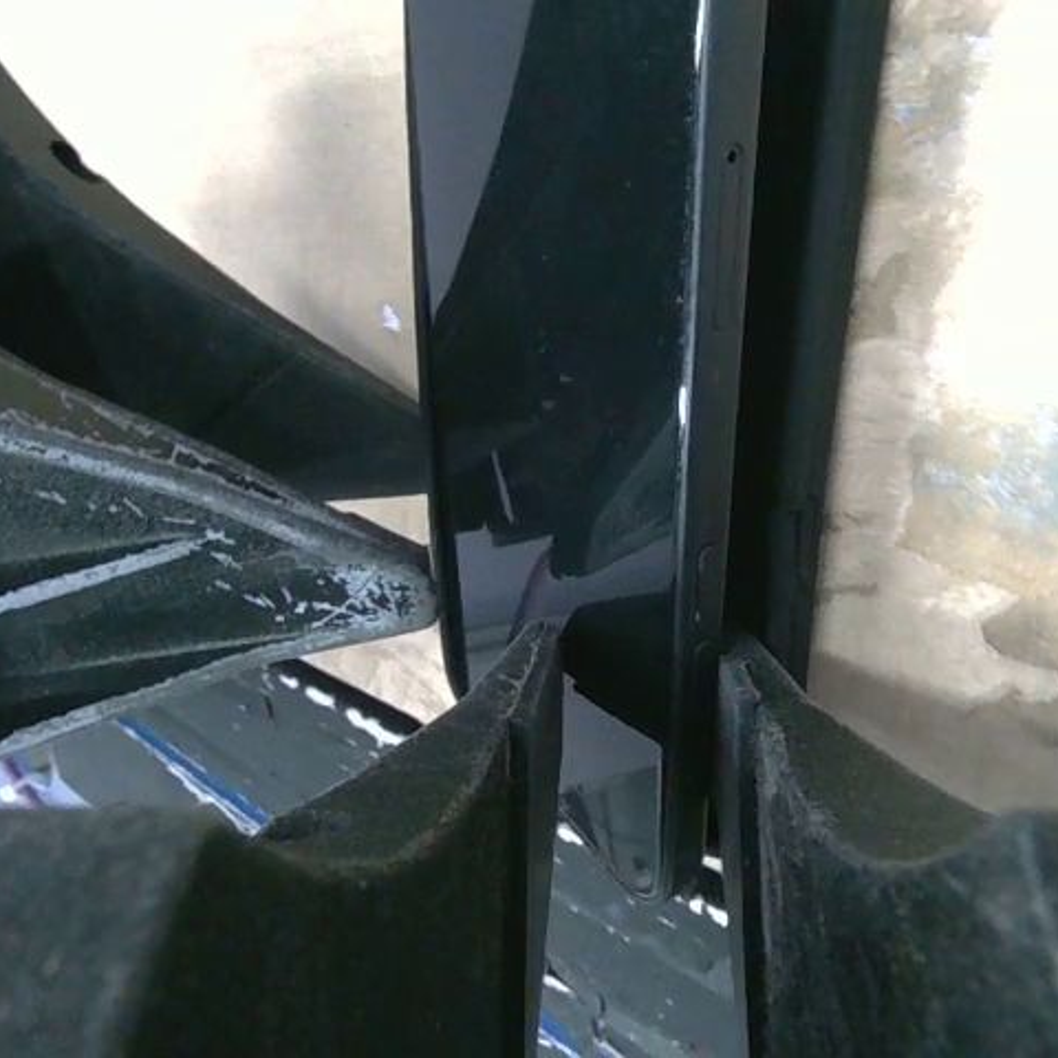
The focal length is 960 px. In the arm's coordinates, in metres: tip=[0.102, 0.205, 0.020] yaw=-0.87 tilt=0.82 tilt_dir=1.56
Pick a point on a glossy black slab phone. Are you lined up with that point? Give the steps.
Glossy black slab phone: pixel (580, 98)
Where the gripper would land if lowered straight down: (637, 642)
Gap right in the picture ≈ -0.004 m
Gap up in the picture ≈ 0.078 m
Picture right, in the arm's axes = (cos(yaw), sin(yaw)) = (cos(-0.87), sin(-0.87)) = (0.645, -0.764)
Picture up, in the arm's axes = (-sin(yaw), cos(yaw)) = (0.764, 0.645)
Move = gap right × picture right + gap up × picture up = -0.004 × (0.645, -0.764) + 0.078 × (0.764, 0.645) = (0.057, 0.053) m
Goal = tip + move = (0.102, 0.205) + (0.057, 0.053) = (0.159, 0.258) m
Distance to move = √(0.057² + 0.053²) = 0.078 m
Lined up (within 0.02 m)? 0.078 ≥ 0.02, so no
